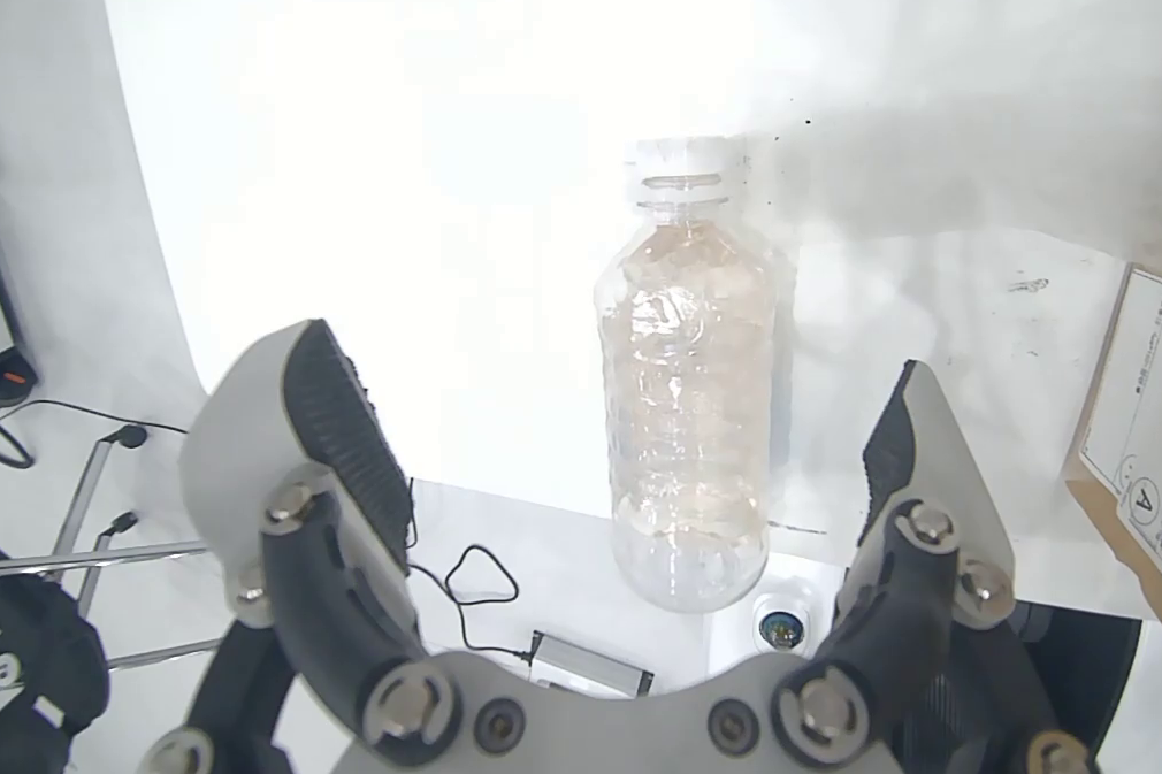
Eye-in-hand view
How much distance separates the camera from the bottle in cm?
Approx. 19.2 cm.

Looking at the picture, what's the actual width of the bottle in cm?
Approx. 6.3 cm.

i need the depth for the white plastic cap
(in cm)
Approx. 20.4 cm.

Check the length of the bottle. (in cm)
Approx. 18.8 cm.

